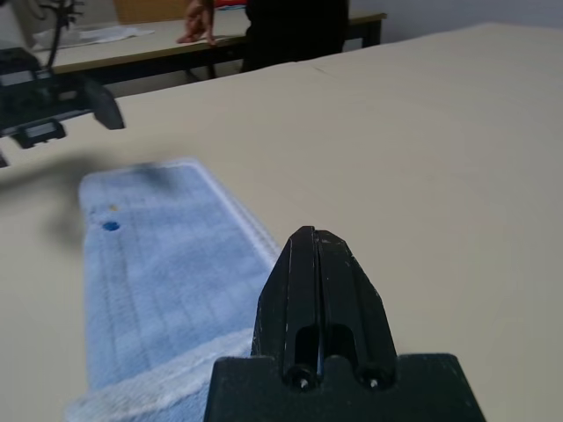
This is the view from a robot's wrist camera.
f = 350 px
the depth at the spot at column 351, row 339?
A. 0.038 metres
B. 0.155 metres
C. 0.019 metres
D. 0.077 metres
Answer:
D
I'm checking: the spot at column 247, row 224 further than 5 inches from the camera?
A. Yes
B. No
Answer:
A
